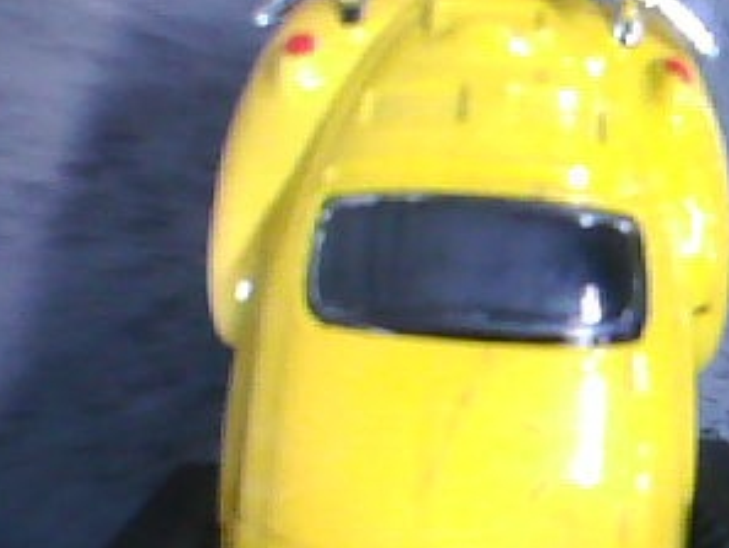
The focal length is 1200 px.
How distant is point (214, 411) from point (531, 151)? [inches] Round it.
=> 4in.
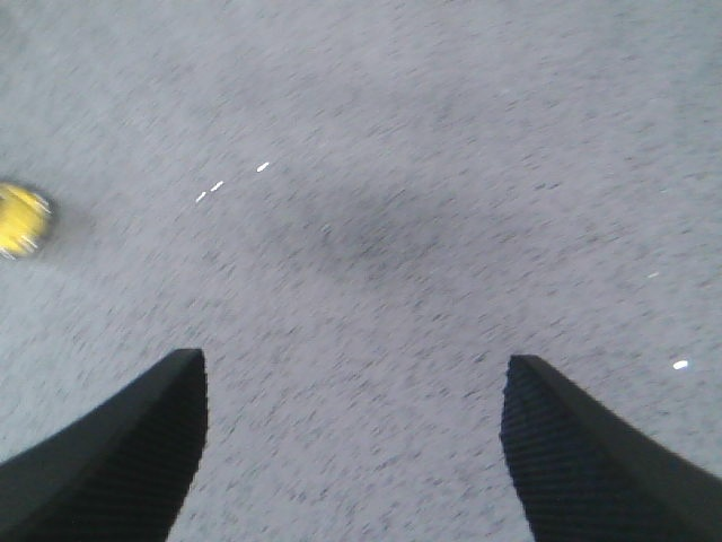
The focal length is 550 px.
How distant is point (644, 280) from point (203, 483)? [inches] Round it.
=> 11in.
